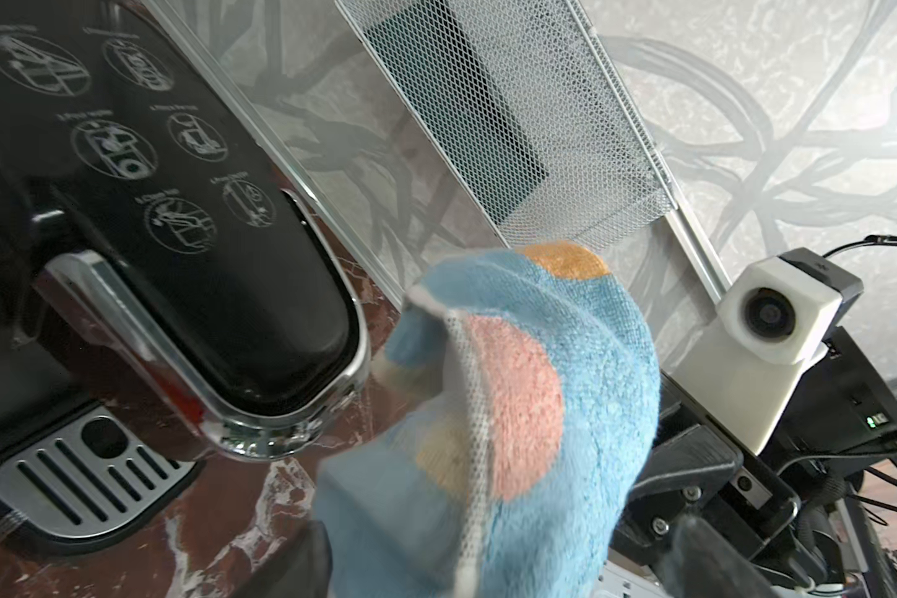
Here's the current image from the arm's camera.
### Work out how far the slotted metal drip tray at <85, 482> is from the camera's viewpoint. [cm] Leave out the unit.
26.3

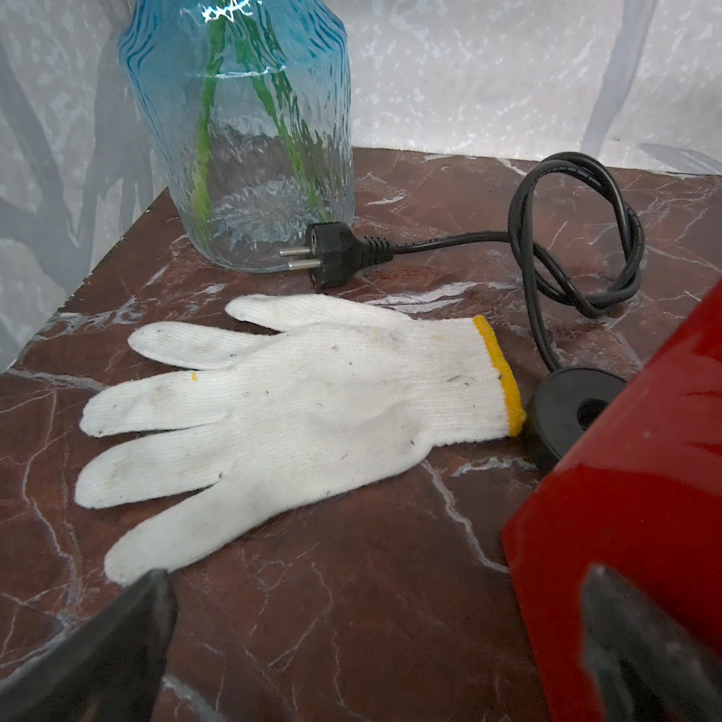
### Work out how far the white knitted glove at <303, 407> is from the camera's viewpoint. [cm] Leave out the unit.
19.8

